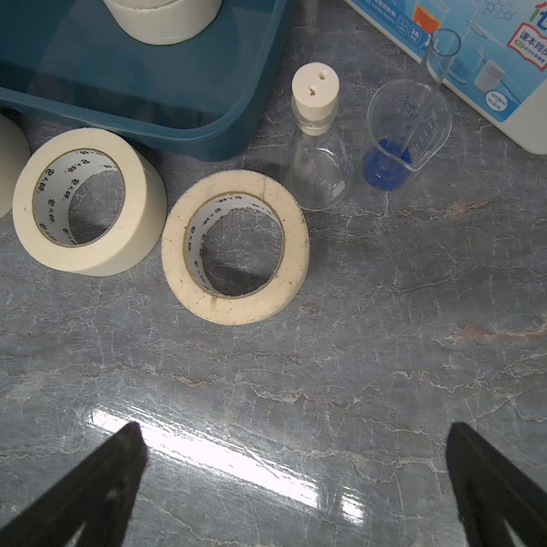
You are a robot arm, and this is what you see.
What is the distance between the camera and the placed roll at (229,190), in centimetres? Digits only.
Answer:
25.1
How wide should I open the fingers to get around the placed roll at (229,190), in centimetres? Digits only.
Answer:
11.8
